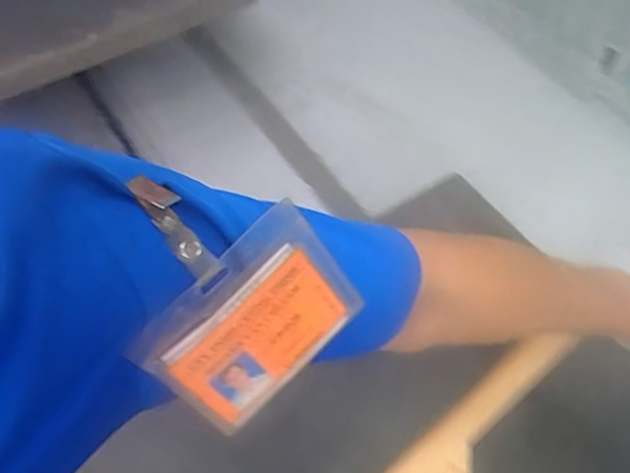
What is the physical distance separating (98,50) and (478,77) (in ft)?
4.097

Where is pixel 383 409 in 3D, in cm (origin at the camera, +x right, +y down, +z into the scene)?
(11.1, 27.8, 87.0)

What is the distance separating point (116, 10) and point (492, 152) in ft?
4.234

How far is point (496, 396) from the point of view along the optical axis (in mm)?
496

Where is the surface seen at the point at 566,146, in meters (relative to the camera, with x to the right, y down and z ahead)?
(0.886, -0.319, 1.907)

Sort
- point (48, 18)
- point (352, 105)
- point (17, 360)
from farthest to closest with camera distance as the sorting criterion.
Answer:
1. point (352, 105)
2. point (48, 18)
3. point (17, 360)

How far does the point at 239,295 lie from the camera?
0.255 metres

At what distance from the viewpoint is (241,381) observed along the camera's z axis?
0.270 meters

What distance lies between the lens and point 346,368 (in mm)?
904

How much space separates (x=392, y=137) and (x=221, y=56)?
66.0 centimetres

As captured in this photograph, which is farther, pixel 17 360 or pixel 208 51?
pixel 208 51

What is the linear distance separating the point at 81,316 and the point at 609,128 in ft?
6.443

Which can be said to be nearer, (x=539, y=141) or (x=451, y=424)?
(x=451, y=424)

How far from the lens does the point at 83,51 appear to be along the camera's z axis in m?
1.380

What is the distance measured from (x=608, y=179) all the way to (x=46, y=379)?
1.985 metres

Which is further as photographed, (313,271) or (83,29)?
(83,29)

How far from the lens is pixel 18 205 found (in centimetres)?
19.6

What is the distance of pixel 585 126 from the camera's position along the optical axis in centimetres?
186.1

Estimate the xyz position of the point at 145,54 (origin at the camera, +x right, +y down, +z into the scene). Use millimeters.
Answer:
(-597, -639, 1901)

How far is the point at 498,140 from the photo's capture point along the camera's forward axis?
6.338ft

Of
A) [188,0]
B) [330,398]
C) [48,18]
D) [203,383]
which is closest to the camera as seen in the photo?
[203,383]

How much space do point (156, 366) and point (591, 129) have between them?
1.946m

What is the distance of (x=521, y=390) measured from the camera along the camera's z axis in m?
0.498
